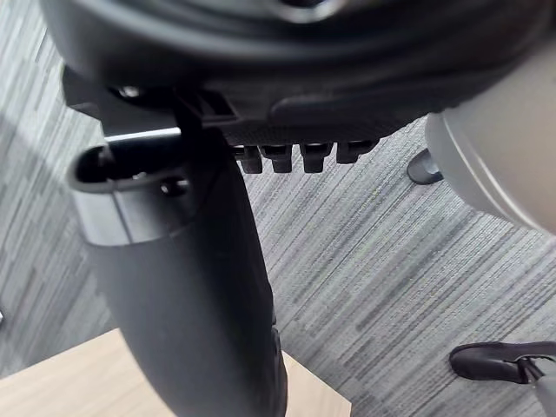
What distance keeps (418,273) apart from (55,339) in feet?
4.065

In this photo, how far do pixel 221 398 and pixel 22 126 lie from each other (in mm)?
1369

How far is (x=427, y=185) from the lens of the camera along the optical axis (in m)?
0.523

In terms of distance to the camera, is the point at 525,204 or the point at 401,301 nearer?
the point at 525,204

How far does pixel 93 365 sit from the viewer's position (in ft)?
1.259

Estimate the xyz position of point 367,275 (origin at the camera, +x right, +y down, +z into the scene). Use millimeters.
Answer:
(180, 140, 569)

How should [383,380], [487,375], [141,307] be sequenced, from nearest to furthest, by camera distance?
[141,307]
[487,375]
[383,380]

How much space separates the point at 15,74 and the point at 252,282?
1.471m

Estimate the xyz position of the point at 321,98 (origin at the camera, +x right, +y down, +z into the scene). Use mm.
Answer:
(8, -23, 52)

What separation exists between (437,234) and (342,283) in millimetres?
218

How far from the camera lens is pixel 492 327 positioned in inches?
19.54

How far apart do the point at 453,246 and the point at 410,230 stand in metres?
0.081

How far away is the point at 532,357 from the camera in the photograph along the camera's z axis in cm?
44.8

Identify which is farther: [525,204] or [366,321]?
[366,321]

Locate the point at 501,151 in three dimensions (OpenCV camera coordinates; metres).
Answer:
(0.056, -0.015, 0.067)

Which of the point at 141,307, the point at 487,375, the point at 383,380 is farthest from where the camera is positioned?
the point at 383,380

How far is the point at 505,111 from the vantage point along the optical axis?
61mm

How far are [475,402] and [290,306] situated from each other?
41.0cm

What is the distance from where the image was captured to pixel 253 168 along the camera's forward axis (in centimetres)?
12.9

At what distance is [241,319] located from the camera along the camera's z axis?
2.35 inches

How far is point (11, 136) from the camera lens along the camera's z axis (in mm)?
989

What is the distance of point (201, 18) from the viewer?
0.038m

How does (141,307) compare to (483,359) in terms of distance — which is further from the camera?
(483,359)
